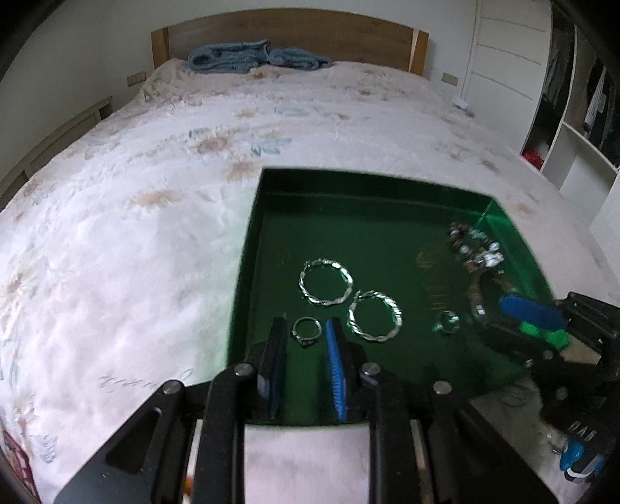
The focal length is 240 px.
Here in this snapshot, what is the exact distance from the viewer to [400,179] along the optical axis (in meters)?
0.232

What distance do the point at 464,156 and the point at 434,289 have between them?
394mm

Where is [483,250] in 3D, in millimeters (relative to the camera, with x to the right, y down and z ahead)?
(193, -11, 209)

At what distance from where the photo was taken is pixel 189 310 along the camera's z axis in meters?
0.154

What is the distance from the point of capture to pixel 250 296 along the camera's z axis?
0.160 meters

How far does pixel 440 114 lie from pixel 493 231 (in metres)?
0.691

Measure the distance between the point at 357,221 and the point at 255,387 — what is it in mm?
184

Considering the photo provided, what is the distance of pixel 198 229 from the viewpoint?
206 millimetres

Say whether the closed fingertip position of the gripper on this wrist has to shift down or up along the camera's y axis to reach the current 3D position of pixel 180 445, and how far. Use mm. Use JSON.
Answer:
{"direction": "down", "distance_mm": 21}

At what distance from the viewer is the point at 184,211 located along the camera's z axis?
0.733 feet

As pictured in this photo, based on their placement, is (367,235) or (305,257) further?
(367,235)

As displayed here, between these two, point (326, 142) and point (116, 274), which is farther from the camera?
point (326, 142)

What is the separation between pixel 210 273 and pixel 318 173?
0.141m

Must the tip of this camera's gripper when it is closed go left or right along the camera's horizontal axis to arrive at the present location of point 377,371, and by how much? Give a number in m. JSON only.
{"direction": "right", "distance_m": 0.026}

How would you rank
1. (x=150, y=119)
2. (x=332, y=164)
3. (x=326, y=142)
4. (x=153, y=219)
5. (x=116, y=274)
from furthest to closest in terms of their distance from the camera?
(x=150, y=119), (x=326, y=142), (x=332, y=164), (x=153, y=219), (x=116, y=274)

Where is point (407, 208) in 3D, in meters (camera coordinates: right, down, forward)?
(0.112, -0.058, 0.245)

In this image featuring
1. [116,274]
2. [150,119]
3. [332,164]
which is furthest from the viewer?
[150,119]

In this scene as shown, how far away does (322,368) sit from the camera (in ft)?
0.452

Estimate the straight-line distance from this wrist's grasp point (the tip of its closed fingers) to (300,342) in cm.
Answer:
2.4

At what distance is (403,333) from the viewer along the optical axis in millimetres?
155

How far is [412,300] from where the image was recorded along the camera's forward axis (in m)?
0.173

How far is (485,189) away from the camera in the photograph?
1.000ft

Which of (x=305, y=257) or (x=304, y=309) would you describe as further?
(x=305, y=257)

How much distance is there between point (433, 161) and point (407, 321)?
1.041ft

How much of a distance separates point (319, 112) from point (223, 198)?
0.381 metres

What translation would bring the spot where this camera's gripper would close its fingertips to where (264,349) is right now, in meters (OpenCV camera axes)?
(-0.017, 0.002, -0.037)

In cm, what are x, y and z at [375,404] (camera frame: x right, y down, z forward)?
(2.2, 4.6, 6.4)
